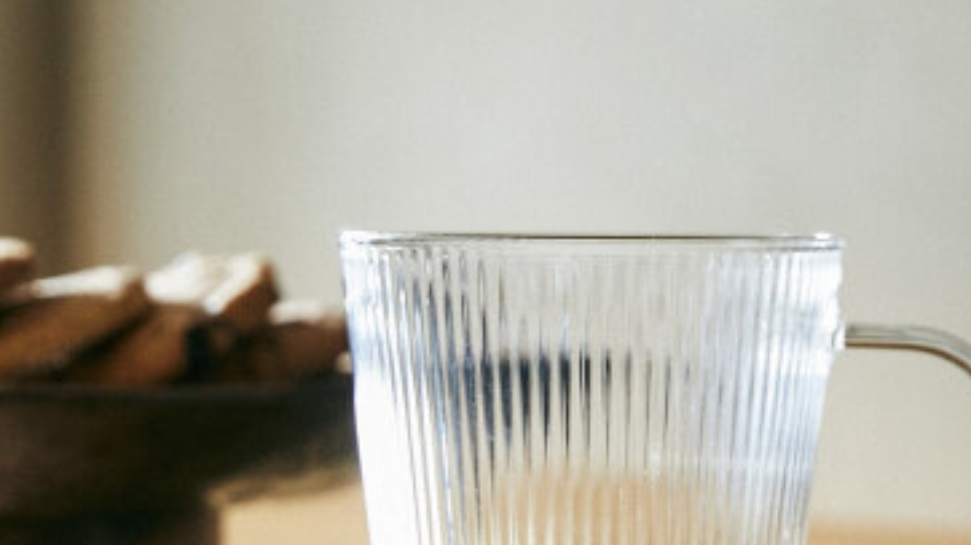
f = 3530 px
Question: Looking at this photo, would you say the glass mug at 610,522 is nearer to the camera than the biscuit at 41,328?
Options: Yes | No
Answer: Yes

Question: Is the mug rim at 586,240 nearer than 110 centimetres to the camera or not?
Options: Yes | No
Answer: Yes

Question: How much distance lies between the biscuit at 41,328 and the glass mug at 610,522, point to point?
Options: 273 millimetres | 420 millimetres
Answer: 273 millimetres

